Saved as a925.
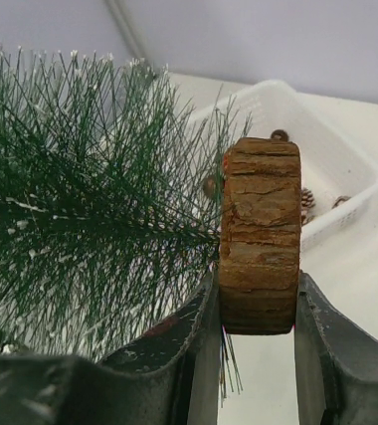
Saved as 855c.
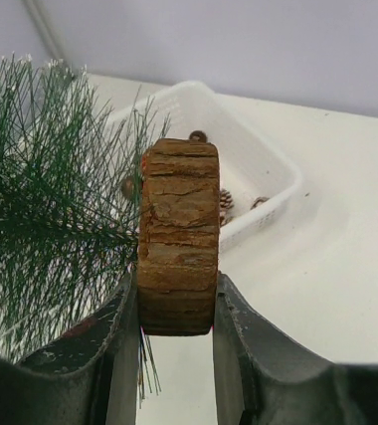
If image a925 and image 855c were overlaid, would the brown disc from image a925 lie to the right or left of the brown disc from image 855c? right
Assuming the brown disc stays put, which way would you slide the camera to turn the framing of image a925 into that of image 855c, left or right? right
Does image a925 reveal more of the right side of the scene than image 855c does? no
